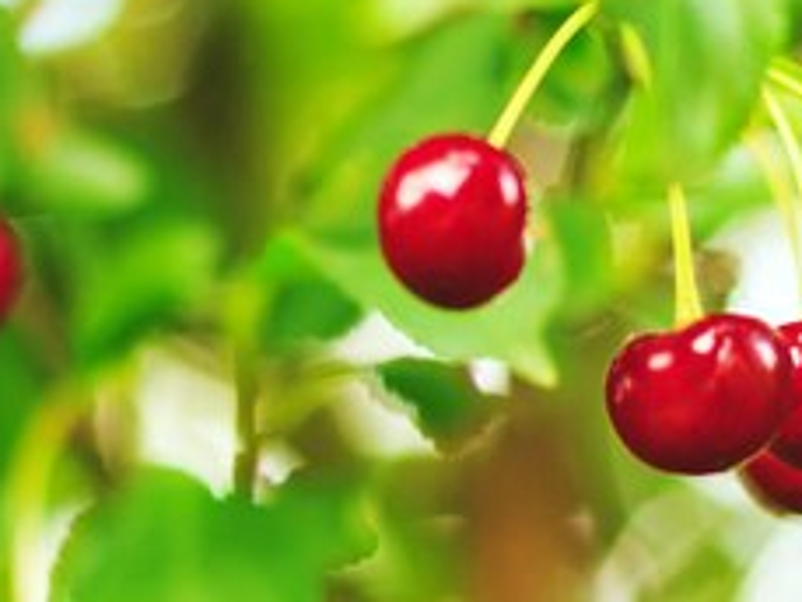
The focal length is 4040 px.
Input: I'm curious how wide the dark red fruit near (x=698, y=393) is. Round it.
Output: 2 centimetres
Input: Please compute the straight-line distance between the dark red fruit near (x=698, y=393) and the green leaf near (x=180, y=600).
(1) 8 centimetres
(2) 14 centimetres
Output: 1
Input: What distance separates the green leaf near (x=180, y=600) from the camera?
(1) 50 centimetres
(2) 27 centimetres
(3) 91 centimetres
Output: 1
